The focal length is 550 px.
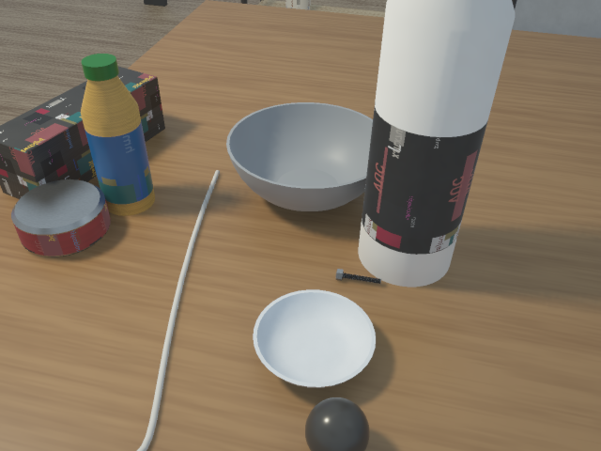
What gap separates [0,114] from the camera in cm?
225.9

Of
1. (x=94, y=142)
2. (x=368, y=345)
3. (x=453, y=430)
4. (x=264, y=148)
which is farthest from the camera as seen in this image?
(x=264, y=148)

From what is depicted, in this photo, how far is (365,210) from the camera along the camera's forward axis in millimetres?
488

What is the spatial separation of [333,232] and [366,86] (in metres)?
0.338

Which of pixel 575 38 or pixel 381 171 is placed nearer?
pixel 381 171

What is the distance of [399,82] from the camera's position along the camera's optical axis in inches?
15.32

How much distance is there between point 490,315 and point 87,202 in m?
0.384

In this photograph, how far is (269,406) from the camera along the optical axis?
40.3cm

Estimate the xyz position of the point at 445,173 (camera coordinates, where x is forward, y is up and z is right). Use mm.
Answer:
(421, 40, 111)

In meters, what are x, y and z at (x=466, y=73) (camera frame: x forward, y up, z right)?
(0.370, 0.102, 0.111)

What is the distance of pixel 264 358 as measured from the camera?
41.0 cm

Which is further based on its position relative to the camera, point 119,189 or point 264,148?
point 264,148

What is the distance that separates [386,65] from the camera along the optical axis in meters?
0.396

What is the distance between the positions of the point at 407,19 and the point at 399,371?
257 mm

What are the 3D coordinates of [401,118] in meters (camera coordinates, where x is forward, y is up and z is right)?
(0.403, 0.078, 0.074)

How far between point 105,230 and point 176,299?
121 mm

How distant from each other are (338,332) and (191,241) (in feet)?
0.576

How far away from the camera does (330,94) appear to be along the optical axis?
791mm

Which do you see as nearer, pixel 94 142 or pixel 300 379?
pixel 300 379

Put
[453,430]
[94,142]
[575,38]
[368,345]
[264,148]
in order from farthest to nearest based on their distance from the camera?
1. [575,38]
2. [264,148]
3. [94,142]
4. [368,345]
5. [453,430]

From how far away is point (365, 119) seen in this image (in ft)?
2.015

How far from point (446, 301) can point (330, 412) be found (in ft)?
0.593

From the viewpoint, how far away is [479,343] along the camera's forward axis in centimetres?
45.1
